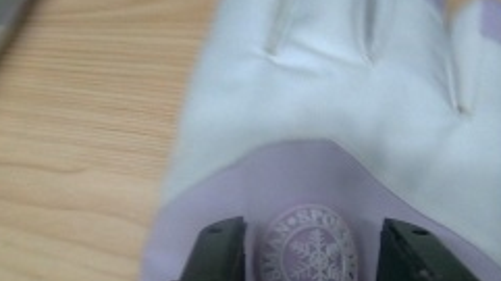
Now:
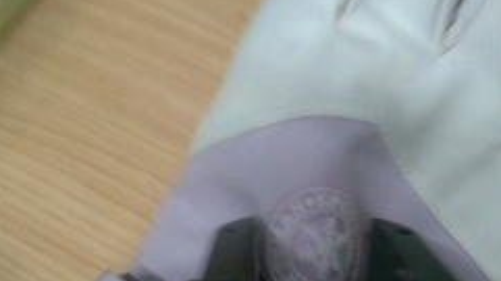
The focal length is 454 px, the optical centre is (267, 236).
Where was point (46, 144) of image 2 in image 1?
out of view
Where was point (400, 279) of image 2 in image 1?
on the gripper
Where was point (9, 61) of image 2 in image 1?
out of view
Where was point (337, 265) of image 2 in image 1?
moved
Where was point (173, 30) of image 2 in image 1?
out of view
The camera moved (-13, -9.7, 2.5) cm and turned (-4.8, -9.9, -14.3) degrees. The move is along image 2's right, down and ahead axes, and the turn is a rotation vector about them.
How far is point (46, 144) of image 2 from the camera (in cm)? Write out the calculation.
Match in image 1: out of view, so can't triangulate
Estimated depth ≈ 22.5 cm
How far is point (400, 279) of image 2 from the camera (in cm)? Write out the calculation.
Match in image 1: it moves with the camera, so can't triangulate
Estimated depth ≈ 7.8 cm
